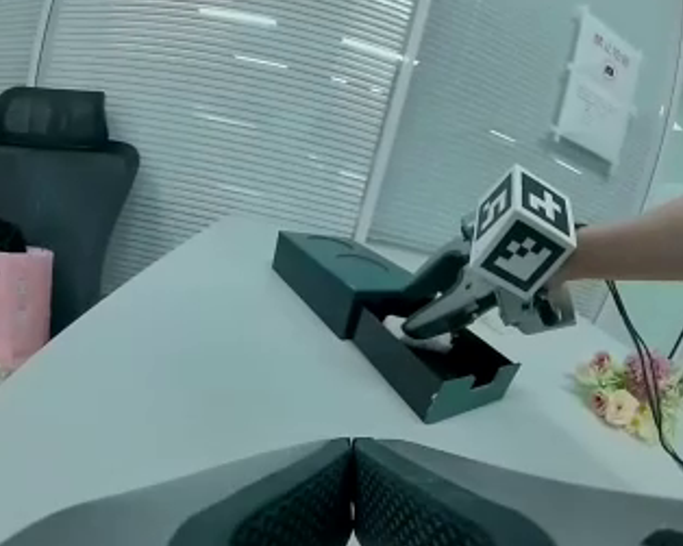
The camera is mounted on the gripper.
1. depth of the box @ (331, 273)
roughly 0.414 m
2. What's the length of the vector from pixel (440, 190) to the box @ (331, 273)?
roughly 0.702 m
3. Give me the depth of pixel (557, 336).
roughly 0.603 m
